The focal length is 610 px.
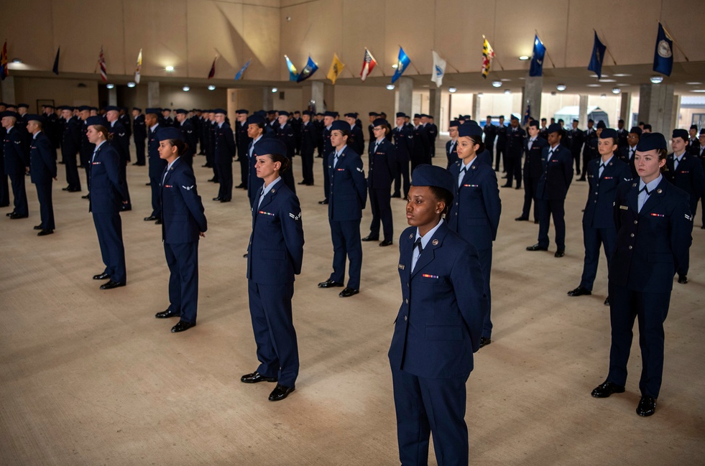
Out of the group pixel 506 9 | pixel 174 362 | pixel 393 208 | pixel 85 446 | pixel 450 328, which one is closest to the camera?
pixel 450 328

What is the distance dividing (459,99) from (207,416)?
156 ft

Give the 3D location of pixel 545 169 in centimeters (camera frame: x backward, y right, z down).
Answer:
(-873, 274, -90)

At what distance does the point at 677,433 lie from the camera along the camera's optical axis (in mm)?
3957

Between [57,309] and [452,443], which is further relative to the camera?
[57,309]

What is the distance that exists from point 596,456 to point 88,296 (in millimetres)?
5318

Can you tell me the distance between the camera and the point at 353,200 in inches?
274

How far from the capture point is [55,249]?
877cm

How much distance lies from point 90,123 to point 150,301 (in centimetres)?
226

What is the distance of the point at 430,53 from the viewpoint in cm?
2407

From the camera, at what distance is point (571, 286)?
7359mm

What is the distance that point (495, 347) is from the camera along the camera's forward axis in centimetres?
539

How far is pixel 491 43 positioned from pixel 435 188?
68.3 feet

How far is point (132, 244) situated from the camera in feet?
29.8

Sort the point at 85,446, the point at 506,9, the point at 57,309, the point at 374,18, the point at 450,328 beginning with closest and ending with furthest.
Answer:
the point at 450,328
the point at 85,446
the point at 57,309
the point at 506,9
the point at 374,18

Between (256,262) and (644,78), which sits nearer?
(256,262)

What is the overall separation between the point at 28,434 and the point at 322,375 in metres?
2.04

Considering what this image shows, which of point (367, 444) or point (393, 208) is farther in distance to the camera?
point (393, 208)

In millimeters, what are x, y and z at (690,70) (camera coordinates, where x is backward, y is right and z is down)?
(-18868, 10376, -5001)

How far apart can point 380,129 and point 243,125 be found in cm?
614

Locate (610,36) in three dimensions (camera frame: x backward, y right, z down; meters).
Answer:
(-18.67, 7.83, -5.95)

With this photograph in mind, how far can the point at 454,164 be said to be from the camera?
19.7 feet

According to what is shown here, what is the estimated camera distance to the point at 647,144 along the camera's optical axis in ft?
13.8
